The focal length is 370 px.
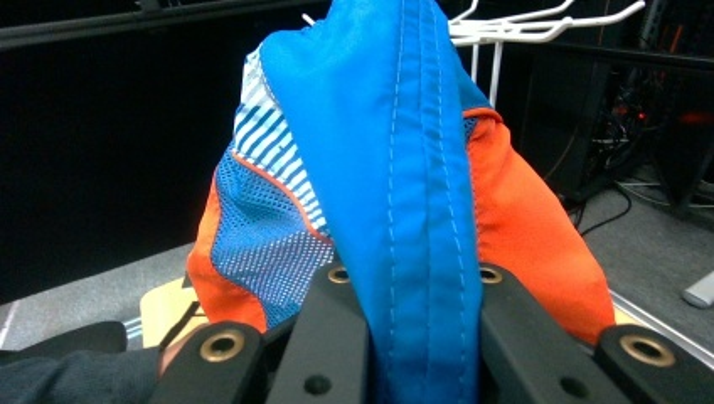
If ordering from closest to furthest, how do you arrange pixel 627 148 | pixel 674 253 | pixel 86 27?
pixel 86 27, pixel 674 253, pixel 627 148

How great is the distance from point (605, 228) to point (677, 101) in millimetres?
620

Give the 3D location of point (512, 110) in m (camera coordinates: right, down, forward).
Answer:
(0.686, -0.401, 1.601)

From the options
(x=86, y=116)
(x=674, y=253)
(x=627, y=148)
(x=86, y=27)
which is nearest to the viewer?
(x=86, y=27)

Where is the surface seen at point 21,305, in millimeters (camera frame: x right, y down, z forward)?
(-1377, 428, 1495)

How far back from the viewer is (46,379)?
15.74 inches

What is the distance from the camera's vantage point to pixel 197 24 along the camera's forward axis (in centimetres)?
105.0

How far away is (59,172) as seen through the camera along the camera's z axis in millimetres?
1098

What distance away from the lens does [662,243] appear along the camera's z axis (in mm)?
1487

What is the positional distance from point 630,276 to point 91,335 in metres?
1.64

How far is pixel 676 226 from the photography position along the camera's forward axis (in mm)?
1563

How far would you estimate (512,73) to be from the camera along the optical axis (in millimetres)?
1478

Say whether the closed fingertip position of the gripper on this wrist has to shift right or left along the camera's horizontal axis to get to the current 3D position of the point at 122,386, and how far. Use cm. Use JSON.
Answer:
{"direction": "left", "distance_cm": 27.6}

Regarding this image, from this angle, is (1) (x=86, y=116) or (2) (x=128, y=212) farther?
(2) (x=128, y=212)

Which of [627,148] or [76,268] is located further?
[627,148]

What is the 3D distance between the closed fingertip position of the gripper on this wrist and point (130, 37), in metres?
1.17

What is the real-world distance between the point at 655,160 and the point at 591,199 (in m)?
0.37

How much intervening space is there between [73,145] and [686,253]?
219.5 cm

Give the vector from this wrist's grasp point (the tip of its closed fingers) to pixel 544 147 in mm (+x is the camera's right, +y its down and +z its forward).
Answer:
(849, -254, 1549)

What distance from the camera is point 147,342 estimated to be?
536mm

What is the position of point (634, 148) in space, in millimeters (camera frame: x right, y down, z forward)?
(1401, -265, 1832)

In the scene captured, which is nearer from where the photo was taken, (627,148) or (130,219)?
(130,219)

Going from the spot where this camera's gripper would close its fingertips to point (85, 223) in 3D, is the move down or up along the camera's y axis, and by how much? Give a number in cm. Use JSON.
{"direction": "down", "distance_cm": 6.6}

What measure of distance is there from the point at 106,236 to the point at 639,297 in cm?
189.1

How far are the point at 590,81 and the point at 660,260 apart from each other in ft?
2.44

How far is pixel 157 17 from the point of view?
0.95 metres

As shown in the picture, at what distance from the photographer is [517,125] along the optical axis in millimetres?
1671
